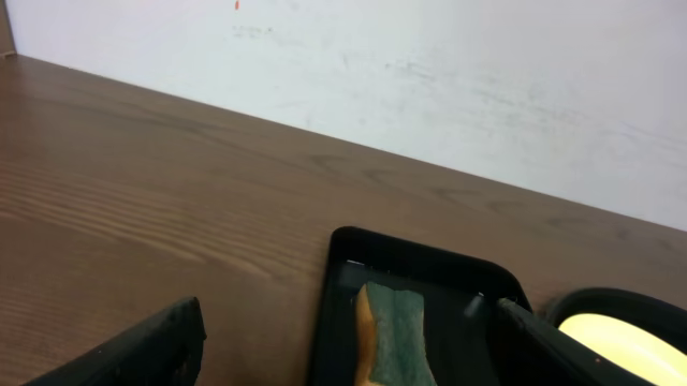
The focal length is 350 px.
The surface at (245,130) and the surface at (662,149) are 0.679 meters apart.
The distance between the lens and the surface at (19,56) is 0.522 meters.
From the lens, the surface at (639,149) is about 0.572 meters away.
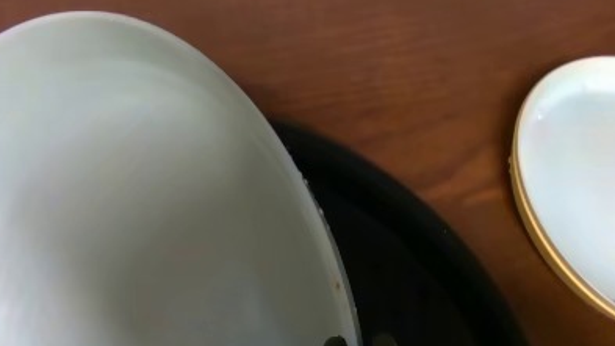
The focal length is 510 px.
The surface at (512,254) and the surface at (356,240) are 0.090 meters apart.
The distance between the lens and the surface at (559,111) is 0.313 meters.
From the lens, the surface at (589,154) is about 0.303 meters away.
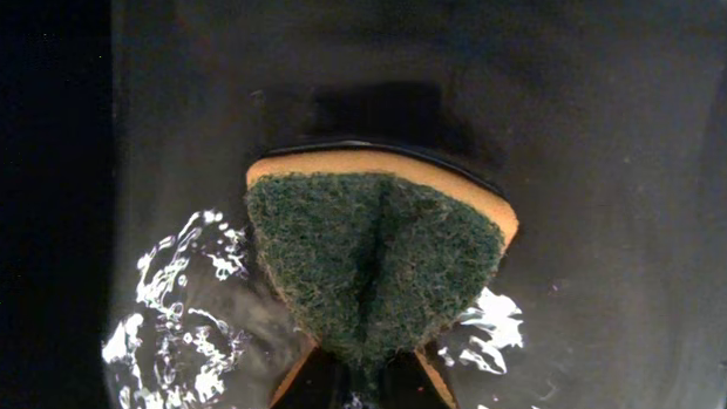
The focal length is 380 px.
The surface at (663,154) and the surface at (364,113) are 0.078 meters apart.
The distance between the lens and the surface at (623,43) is 0.094 meters.
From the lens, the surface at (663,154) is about 0.098 meters away.
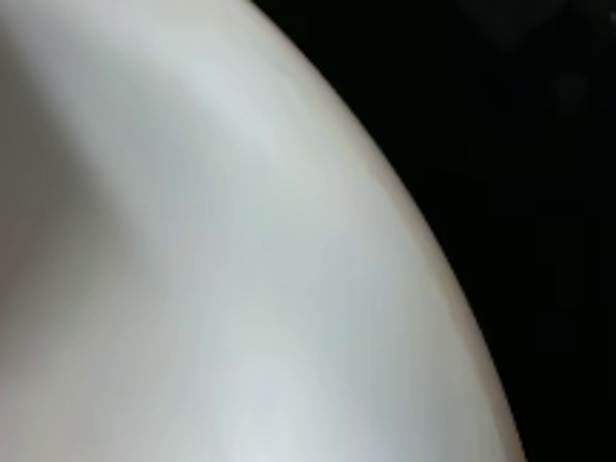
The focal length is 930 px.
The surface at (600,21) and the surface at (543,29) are 0.006 meters apart.
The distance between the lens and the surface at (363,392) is 0.104 meters.
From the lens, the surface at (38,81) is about 0.121 meters away.
